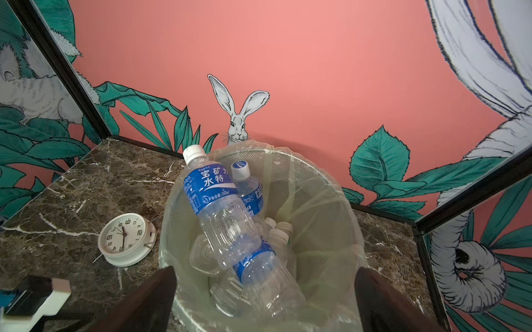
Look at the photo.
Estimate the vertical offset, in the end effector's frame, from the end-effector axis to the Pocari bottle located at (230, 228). down: 8.0 centimetres
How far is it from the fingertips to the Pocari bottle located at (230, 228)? ~14.9 centimetres
